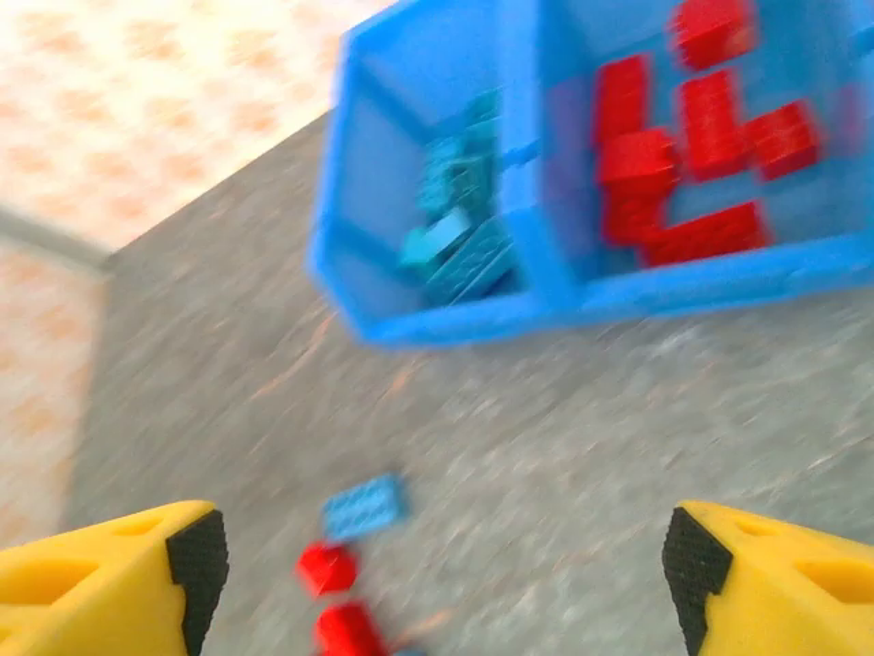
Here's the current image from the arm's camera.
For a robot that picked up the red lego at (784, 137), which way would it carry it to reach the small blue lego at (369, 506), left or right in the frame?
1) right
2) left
2) left
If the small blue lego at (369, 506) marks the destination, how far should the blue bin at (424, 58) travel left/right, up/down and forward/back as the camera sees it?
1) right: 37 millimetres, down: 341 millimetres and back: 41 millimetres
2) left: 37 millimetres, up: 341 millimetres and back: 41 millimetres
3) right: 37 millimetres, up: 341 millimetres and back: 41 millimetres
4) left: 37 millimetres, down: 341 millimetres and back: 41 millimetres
4) left: 37 millimetres, down: 341 millimetres and back: 41 millimetres
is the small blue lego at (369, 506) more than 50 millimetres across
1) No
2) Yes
1) No
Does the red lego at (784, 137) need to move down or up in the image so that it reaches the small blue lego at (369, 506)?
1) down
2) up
1) down
